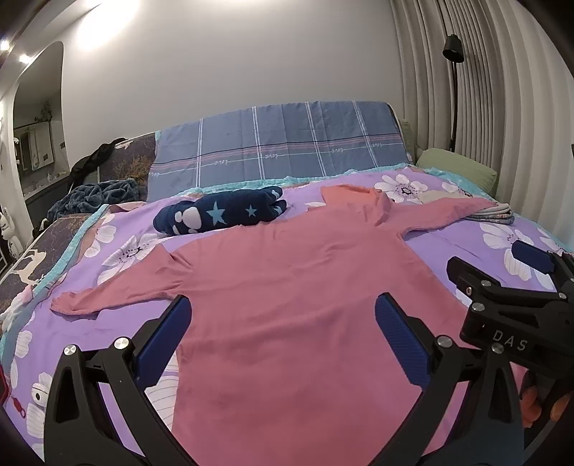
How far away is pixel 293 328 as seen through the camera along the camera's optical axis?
25.2 centimetres

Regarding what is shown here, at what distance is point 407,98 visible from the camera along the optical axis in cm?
128.5

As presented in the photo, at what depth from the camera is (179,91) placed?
1087 mm

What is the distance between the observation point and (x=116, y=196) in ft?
2.956

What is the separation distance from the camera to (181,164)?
100.0cm

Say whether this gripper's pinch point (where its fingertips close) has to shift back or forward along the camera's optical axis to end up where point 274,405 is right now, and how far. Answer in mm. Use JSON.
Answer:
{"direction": "forward", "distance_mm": 36}

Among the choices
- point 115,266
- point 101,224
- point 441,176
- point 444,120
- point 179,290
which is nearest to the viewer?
point 179,290

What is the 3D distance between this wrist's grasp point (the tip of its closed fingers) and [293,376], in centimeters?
13.4

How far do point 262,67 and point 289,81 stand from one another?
8.09 inches

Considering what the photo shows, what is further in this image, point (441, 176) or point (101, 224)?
point (441, 176)

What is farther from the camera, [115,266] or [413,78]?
[413,78]

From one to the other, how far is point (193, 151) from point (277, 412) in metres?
1.158

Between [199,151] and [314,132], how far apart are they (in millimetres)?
630

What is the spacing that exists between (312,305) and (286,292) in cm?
4.7

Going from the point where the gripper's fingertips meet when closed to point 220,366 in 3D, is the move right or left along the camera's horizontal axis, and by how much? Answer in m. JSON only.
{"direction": "left", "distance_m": 0.073}

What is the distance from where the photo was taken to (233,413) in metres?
0.158

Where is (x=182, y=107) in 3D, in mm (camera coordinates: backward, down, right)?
(-1128, -801, -659)

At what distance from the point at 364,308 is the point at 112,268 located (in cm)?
57.3

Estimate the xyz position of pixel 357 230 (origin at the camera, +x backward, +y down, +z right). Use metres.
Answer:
(-0.429, -0.004, 0.146)

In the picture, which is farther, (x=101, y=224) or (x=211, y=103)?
(x=211, y=103)

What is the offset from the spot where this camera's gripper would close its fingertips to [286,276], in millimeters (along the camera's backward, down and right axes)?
(-215, 34, 2)

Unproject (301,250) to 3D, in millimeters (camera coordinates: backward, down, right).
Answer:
(-402, 32, 29)

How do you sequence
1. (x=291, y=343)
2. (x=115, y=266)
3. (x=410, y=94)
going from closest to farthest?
(x=291, y=343) → (x=115, y=266) → (x=410, y=94)

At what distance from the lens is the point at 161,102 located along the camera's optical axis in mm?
1086

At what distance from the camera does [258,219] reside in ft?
1.676

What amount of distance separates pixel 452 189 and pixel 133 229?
3.901 feet

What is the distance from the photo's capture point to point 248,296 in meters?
0.311
